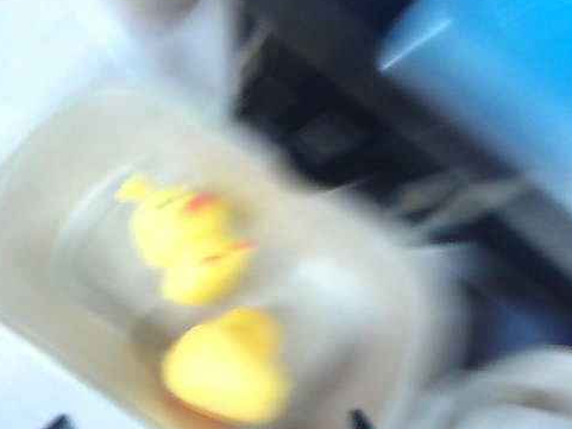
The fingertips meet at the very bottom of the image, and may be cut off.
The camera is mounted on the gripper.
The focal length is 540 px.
Work out how far the yellow duck doll at (181, 228) is from the camera's viewpoint. I need it in m. -> 0.219 metres
Horizontally speaking, is the yellow duck doll at (181, 228) right of the tool tip? -> No
